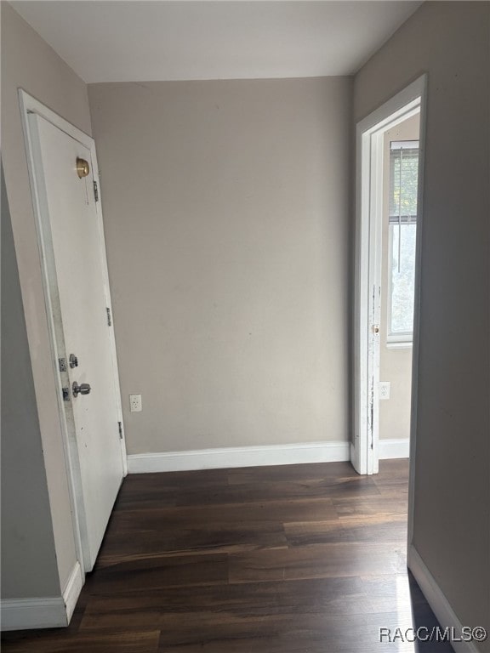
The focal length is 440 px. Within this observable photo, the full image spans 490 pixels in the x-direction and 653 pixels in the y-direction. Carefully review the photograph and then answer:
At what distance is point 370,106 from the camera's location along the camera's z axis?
222 centimetres

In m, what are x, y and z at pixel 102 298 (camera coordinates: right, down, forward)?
(-0.81, -0.16, 2.48)

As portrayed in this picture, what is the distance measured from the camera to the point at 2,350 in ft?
5.02

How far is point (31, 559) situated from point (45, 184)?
1.45 metres

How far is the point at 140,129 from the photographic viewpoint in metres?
2.45

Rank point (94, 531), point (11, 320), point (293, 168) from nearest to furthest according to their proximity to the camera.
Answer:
point (11, 320) < point (94, 531) < point (293, 168)

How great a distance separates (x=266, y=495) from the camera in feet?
8.42

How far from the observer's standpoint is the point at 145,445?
2822mm

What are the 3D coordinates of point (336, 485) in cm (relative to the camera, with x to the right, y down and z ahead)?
(55, 96, 263)

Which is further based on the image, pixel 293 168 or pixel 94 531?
pixel 293 168

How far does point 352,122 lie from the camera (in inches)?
98.0

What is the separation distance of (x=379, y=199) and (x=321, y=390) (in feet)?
4.00

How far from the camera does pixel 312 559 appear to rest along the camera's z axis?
80.7 inches

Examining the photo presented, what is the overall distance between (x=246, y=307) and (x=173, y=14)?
151 centimetres

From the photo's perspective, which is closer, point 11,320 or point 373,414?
point 11,320

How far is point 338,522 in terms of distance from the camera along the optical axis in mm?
2303

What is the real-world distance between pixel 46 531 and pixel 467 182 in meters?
1.94

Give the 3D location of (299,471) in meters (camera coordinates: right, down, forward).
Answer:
(0.35, 0.93, 2.81)

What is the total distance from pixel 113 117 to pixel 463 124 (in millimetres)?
1840

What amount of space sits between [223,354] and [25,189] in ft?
4.88

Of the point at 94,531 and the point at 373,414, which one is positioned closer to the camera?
the point at 94,531

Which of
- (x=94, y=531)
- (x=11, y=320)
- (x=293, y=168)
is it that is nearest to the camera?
(x=11, y=320)

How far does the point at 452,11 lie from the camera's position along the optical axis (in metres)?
1.40
